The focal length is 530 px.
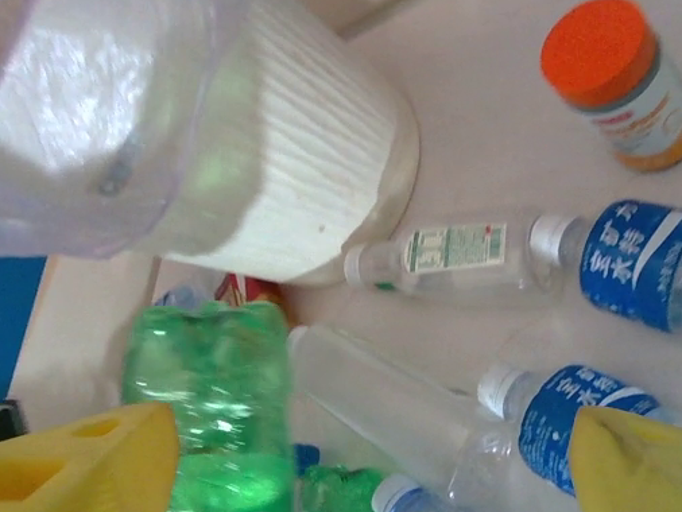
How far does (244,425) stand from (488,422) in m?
0.172

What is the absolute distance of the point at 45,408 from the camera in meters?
0.716

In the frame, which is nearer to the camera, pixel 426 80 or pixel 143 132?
pixel 143 132

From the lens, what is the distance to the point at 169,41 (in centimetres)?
27.1

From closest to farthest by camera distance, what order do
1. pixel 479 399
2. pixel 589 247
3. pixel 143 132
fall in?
pixel 589 247
pixel 143 132
pixel 479 399

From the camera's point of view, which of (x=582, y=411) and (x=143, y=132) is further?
(x=143, y=132)

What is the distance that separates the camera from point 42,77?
25.7 centimetres

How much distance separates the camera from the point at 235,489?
19.2cm

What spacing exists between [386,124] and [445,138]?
0.056 meters

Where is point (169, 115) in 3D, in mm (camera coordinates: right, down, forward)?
(-93, -76, 289)

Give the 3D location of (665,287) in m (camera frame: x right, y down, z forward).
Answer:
(0.152, 0.015, 0.240)

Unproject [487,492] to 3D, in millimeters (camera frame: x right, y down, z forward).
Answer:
(92, 148, 329)

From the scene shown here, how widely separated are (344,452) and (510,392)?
0.183 meters

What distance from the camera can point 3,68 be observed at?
25.0 centimetres

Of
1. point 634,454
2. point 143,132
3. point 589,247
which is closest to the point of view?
point 634,454

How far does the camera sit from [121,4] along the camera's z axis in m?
0.258

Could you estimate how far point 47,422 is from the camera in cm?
71.7

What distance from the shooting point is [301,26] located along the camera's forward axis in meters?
0.350

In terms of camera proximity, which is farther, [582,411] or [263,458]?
[263,458]

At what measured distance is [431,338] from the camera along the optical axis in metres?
0.401

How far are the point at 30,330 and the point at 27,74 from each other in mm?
556

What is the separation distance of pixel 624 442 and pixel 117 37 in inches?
10.83

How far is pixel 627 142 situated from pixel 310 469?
0.300m
